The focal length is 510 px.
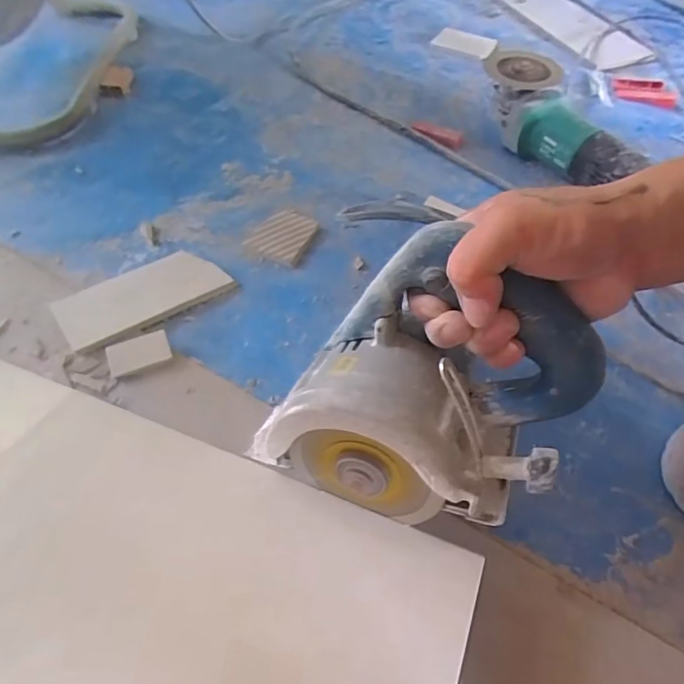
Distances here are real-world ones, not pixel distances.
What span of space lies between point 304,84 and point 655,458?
653 millimetres

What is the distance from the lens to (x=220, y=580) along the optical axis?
0.300m

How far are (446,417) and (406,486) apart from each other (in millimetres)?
55

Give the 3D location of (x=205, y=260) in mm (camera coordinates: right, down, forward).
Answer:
(-143, -86, 537)

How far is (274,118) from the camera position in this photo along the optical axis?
70.9 centimetres

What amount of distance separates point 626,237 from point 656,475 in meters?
0.250

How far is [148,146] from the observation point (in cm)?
65.5

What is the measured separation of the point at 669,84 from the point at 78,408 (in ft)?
2.931

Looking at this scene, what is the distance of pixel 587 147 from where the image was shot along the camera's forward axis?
57.6 cm

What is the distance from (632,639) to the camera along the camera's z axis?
337 mm

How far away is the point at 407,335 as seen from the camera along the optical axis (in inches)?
12.49

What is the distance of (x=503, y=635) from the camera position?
0.340 metres

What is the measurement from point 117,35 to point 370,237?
59.1 cm

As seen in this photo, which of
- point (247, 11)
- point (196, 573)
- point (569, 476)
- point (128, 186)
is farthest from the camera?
point (247, 11)

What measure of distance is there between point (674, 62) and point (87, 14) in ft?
3.137

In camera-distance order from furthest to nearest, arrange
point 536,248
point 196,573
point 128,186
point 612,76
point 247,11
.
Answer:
point 247,11 → point 612,76 → point 128,186 → point 196,573 → point 536,248

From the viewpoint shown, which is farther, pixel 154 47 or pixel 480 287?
pixel 154 47

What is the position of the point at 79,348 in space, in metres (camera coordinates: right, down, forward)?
(-0.238, 0.006, 0.464)

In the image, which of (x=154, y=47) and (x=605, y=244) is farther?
(x=154, y=47)

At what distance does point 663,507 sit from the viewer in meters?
0.393

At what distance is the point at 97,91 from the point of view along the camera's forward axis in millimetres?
705

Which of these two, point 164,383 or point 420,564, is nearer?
point 420,564

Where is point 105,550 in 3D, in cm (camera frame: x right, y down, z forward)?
(-14.3, 12.6, 30.9)
